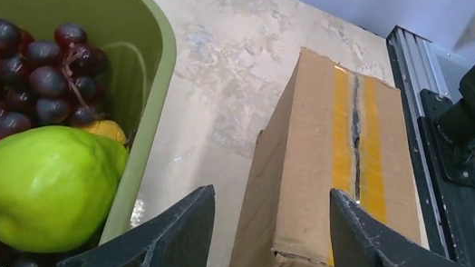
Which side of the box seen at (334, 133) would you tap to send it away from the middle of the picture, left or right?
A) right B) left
B
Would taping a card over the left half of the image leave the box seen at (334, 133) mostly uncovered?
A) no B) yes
B
